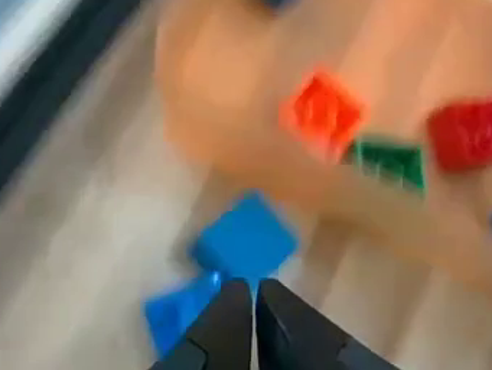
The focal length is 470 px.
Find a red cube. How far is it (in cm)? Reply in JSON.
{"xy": [471, 130], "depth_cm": 22.5}
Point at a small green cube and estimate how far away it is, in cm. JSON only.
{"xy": [390, 159], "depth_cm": 21.8}
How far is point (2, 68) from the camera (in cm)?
17.7
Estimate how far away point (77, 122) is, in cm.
19.3
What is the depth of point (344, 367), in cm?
6.5
